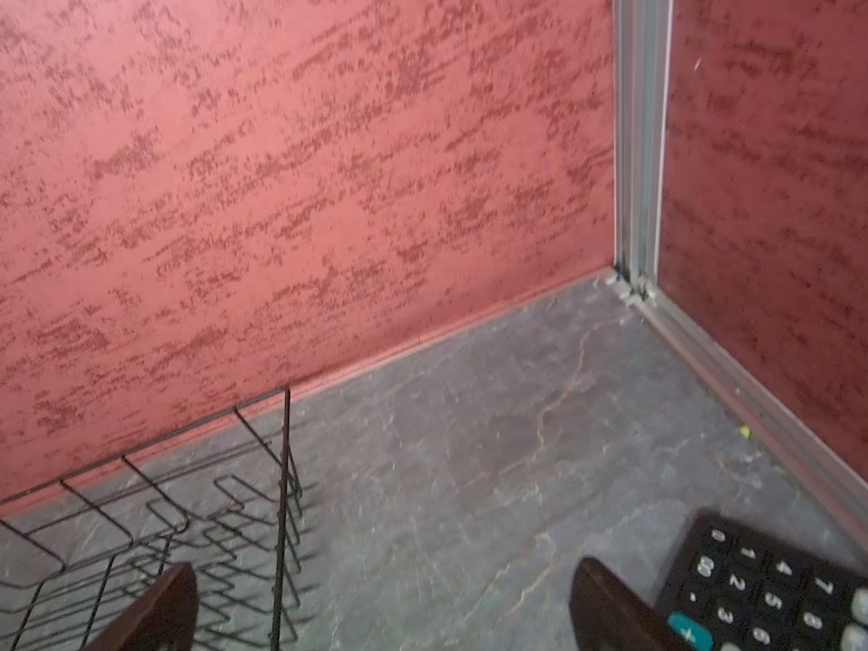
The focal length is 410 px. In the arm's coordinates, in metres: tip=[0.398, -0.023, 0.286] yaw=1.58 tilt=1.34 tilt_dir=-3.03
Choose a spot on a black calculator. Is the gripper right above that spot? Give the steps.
Black calculator: pixel (817, 642)
Going straight down, the gripper lands: below the image
Offset right in the image ≈ 0.159 m
Offset up in the image ≈ 0.032 m
Image right, in the arm's axes = (cos(yaw), sin(yaw)) = (cos(1.58), sin(1.58)) = (-0.009, 1.000)
Image up, in the arm's axes = (-sin(yaw), cos(yaw)) = (-1.000, -0.009)
Move = offset right × image right + offset up × image up = 0.159 × (-0.009, 1.000) + 0.032 × (-1.000, -0.009) = (-0.033, 0.159) m
New position = tip + move = (0.398, -0.023) + (-0.033, 0.159) = (0.365, 0.136) m
Length of the move = √((-0.033)² + 0.159²) = 0.162 m
Lined up (within 0.02 m)? 0.162 ≥ 0.02, so no
